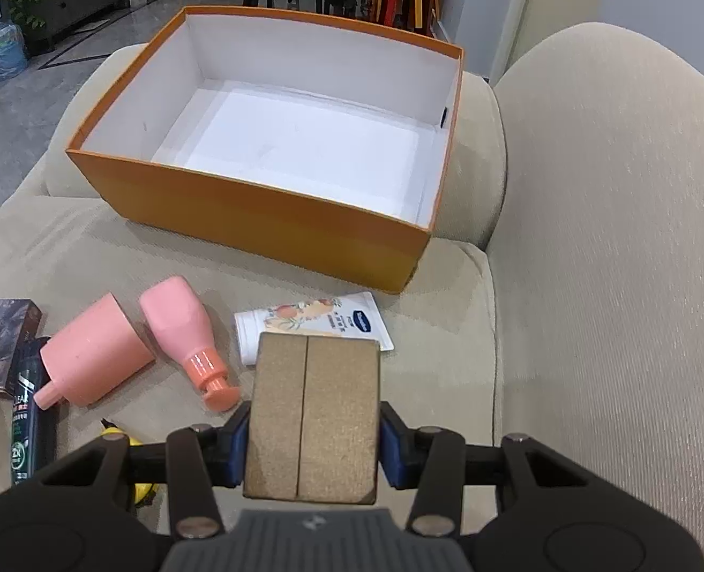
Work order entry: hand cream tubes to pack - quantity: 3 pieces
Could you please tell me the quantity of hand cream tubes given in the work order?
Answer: The work order gives a quantity of 3 pieces.
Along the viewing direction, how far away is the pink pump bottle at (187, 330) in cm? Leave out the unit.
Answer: 25.5
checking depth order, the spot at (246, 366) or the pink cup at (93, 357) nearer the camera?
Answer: pink cup at (93, 357)
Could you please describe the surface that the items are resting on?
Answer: The items are resting on a beige upholstered sofa.
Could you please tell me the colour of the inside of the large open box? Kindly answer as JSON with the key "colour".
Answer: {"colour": "white"}
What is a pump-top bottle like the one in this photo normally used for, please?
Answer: Dispensing liquid, such as soap or lotion
